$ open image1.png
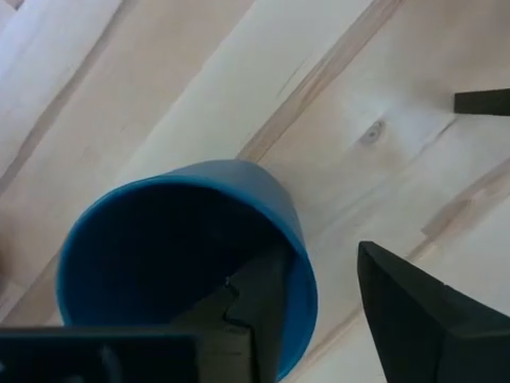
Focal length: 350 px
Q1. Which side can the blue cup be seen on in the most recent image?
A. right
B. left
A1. B. left

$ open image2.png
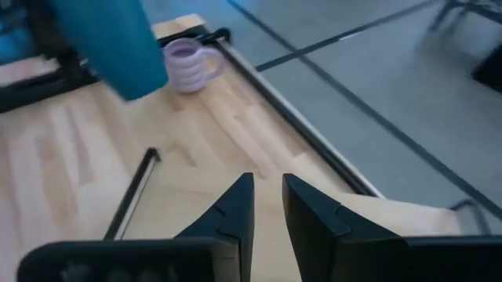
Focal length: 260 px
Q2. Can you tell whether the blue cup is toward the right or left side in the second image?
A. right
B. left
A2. B. left

